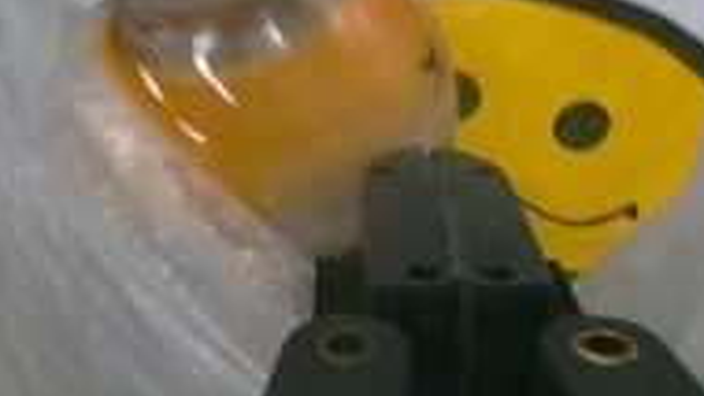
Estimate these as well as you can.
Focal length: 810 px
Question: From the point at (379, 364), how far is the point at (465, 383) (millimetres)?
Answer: 15 mm.

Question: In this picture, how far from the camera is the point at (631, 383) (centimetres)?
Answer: 6.5 cm.

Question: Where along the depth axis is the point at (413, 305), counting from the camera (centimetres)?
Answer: 7.9 cm.

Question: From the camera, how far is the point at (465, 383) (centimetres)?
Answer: 8.0 cm.

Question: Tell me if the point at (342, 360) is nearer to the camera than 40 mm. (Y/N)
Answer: N.

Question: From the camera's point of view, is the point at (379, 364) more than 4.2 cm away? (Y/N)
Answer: Y.

